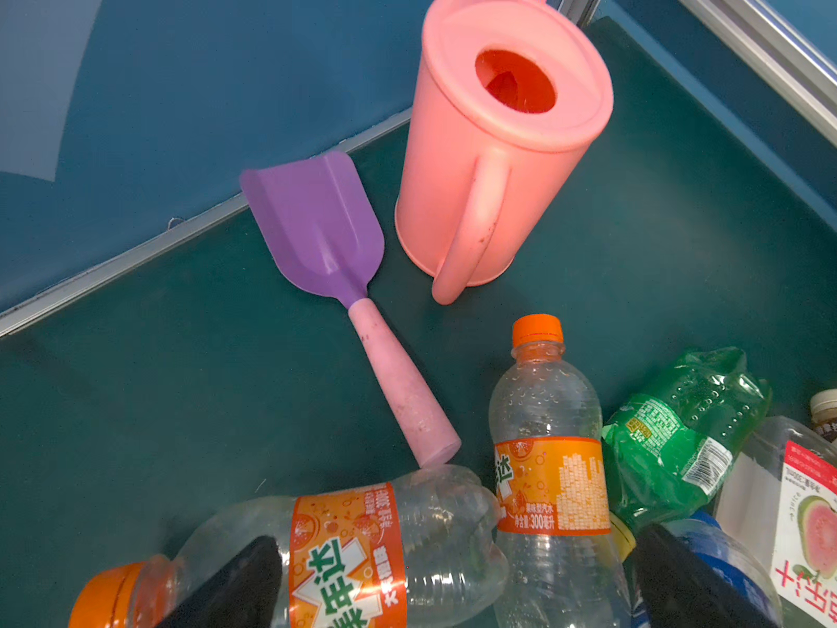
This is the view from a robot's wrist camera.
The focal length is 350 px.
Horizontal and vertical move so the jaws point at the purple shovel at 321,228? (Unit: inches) Left: 3.3 inches, up: 2.0 inches.
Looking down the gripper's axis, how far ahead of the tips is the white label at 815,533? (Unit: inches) 3.0 inches.
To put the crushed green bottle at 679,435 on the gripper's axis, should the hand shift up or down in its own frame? Down.
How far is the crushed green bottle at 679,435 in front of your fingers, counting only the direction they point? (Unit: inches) 4.4 inches.
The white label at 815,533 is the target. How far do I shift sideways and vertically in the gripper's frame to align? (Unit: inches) Right: 8.6 inches, down: 3.8 inches.
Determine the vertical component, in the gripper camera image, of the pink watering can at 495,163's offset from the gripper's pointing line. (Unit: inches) Up: 3.4 inches.
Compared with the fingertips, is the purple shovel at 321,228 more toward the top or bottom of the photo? Top.
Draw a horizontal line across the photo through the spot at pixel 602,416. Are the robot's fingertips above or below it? Below.
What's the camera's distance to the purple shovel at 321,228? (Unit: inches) 9.0 inches.
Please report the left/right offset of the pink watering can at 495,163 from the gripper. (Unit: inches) Right: 0.8 inches.
